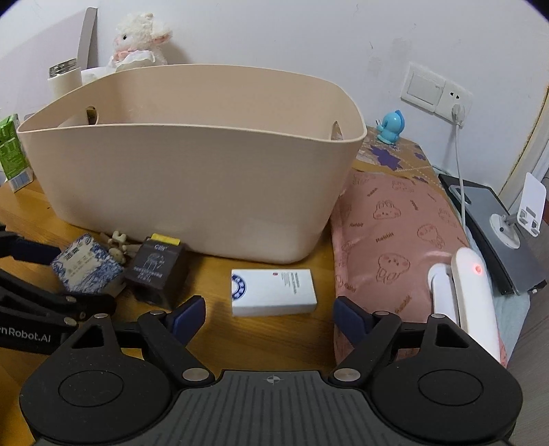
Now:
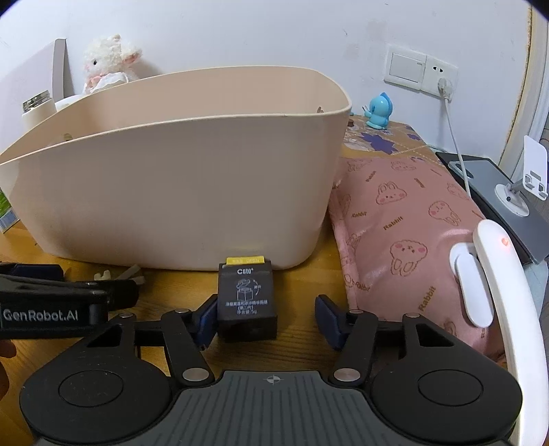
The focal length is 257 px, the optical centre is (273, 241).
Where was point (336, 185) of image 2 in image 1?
[340, 195]
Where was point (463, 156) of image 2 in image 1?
[465, 182]
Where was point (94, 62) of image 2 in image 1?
[124, 37]
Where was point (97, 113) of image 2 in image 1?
[124, 91]
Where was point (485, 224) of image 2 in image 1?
[464, 251]
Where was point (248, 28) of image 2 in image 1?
[279, 27]
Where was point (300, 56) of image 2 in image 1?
[324, 62]
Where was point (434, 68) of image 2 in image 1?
[451, 93]
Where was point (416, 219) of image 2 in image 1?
[405, 237]
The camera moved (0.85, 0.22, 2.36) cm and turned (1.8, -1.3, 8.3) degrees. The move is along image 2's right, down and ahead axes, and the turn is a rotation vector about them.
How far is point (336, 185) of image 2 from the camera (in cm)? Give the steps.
Same point in image 1: (340, 195)
Lens distortion: small
With the camera's turn undone = (340, 195) rotated by (-1.8, 1.3, -8.3) degrees = (339, 193)
Disparity in y = 193 − 185 = 8 px, too small to triangulate
Depth by eye ≈ 21.0 cm
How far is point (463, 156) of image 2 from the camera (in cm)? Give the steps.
Same point in image 1: (465, 182)
Lens distortion: too large to triangulate
Depth by eye ≈ 44.7 cm
